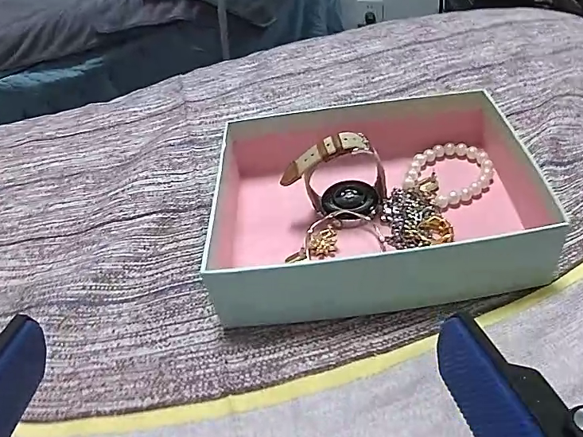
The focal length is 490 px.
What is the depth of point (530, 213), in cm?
26.3
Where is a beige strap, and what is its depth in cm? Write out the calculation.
Location: (335, 145)
Opposite edges: (285, 171), (364, 136)
Apparent span = √((364 − 285)² + (171 − 136)²) = 86 px
Physical span ≈ 5.5 cm
Distance from the camera = focal length × physical span / apparent span = 490 × 5.5 / 86 = 31.3 cm
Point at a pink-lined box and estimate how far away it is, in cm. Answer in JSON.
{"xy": [277, 292], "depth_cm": 24.7}
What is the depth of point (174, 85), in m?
0.545
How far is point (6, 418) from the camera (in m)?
0.084
